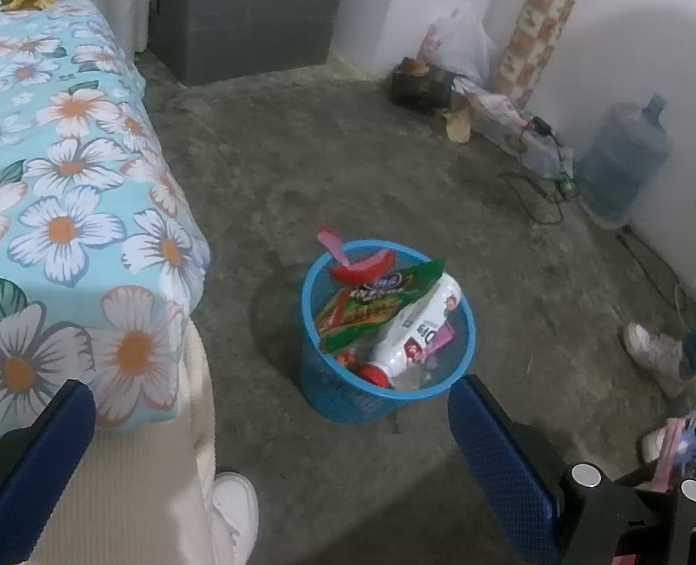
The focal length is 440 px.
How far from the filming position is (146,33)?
3.807 feet

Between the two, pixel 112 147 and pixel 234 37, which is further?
pixel 234 37

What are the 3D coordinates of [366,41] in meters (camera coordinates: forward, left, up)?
(1.393, -0.095, 0.842)

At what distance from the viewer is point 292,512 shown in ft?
1.883

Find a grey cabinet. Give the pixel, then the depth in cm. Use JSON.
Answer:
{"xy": [248, 2], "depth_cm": 105.3}

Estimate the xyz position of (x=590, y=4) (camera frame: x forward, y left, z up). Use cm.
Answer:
(116.8, -91.9, 95.1)

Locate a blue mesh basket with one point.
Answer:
(387, 334)

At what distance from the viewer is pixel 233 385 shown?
2.181 feet

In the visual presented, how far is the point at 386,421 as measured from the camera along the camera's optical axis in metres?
0.704

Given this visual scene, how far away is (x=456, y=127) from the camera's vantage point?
1342 mm

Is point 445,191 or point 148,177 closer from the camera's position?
point 148,177

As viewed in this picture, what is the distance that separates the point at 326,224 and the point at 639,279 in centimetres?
105.8

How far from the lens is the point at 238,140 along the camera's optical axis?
1035 millimetres

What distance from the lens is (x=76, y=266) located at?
0.569ft

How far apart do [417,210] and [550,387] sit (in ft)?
1.683

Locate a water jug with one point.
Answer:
[619,166]

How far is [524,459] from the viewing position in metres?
0.080

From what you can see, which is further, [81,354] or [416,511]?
[416,511]

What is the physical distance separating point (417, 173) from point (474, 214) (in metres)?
0.185

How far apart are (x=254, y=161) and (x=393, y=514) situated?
80.2cm
